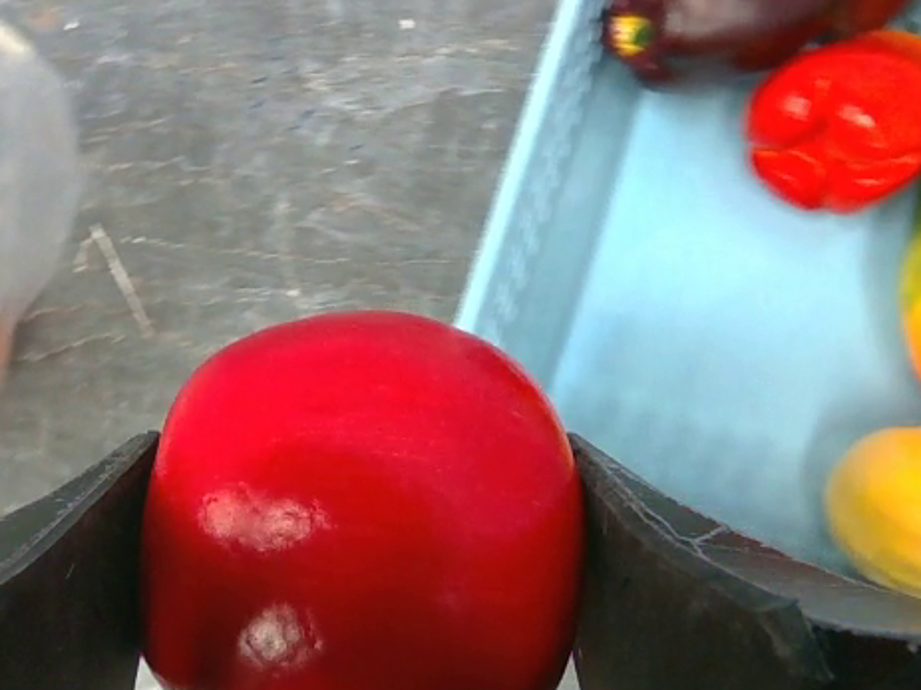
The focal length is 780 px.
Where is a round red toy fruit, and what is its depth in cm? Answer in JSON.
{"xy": [363, 541], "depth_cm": 10.1}
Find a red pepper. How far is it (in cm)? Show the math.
Location: (846, 120)
Edges: (829, 47), (875, 201)
Apparent size = √((875 − 829)² + (201 − 47)²) = 161 px
Actual size ≈ 5.8 cm
Distance = focal length × actual size / apparent size = 780 × 5.8 / 161 = 28.1 cm
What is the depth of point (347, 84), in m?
0.379
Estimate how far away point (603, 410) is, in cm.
32.0
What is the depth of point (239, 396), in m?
0.115
